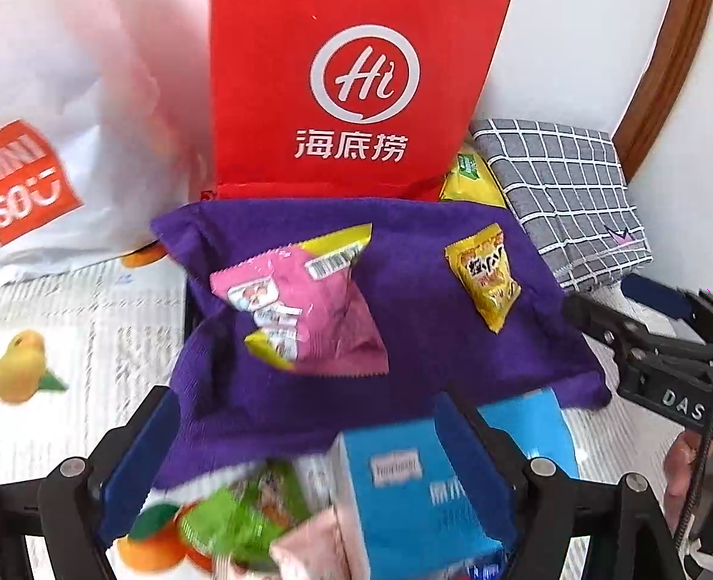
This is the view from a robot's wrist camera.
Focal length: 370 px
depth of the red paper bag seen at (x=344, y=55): 224 millimetres
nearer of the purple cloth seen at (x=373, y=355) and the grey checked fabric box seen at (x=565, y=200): The purple cloth
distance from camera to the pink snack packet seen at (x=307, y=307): 214 millimetres
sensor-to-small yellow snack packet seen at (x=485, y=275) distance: 311 millimetres
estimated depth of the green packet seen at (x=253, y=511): 146 millimetres
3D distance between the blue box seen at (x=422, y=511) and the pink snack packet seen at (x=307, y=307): 131 millimetres
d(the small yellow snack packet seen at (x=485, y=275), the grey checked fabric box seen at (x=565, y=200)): 225 millimetres
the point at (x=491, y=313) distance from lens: 311 millimetres
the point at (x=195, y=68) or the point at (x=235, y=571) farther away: The point at (x=195, y=68)
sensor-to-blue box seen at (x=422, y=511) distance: 158 millimetres
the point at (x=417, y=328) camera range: 299 millimetres
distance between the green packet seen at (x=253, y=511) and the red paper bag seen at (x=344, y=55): 284 millimetres
